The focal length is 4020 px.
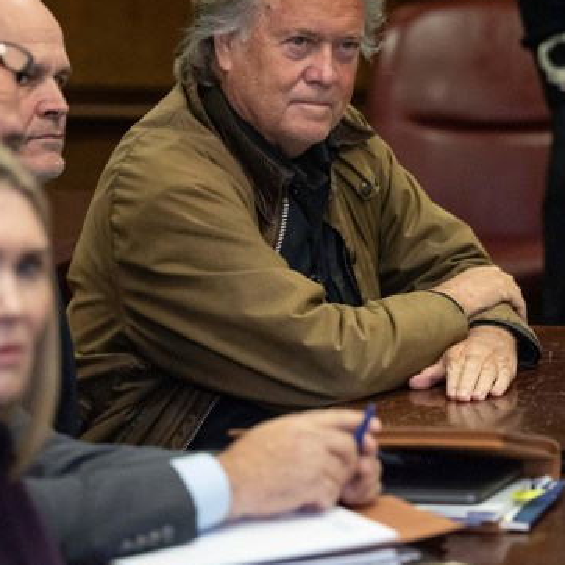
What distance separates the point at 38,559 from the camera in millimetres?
3419

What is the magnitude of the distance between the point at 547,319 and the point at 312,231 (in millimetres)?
2895

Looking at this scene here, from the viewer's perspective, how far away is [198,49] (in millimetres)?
6241

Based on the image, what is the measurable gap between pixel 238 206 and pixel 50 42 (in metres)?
0.36

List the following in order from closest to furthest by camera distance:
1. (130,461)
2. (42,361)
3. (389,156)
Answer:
1. (42,361)
2. (130,461)
3. (389,156)

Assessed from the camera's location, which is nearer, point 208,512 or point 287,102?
point 208,512

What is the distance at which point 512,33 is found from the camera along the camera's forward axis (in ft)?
33.9

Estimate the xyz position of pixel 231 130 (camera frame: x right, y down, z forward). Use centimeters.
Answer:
(-8, -23, 606)

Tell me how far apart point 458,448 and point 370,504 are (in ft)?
0.57

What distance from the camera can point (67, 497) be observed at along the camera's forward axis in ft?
12.6

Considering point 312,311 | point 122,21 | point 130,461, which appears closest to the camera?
point 130,461

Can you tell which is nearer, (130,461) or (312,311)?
(130,461)

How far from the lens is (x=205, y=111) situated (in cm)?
608

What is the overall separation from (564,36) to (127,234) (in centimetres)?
308

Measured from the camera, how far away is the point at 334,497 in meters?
4.00

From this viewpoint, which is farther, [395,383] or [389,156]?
[389,156]

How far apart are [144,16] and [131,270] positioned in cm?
568

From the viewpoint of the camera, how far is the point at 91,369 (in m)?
5.94

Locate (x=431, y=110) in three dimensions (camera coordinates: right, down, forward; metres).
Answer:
(0.38, -0.44, 10.35)

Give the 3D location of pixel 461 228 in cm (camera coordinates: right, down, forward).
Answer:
(30, -9, 668)

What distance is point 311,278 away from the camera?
6.19 metres

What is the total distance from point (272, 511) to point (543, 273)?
17.5 feet

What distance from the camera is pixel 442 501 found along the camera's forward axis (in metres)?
4.29
